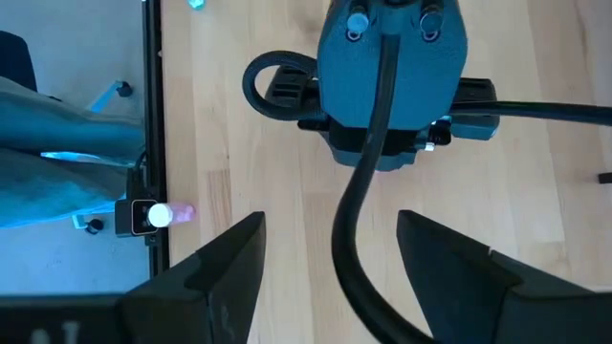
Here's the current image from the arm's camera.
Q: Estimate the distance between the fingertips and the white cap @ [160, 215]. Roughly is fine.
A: 12 inches in a straight line.
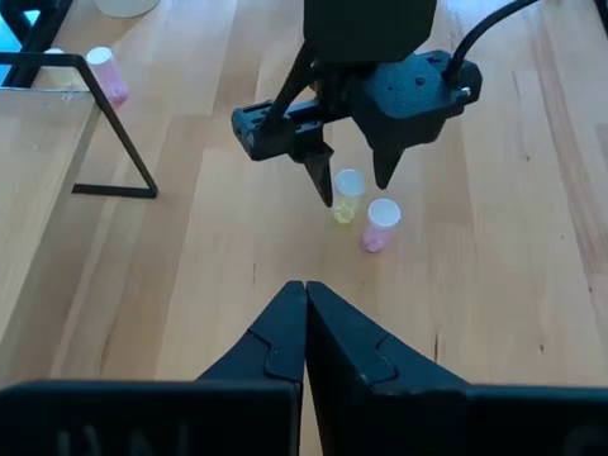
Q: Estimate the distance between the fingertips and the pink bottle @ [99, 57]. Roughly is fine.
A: 17 inches in a straight line.
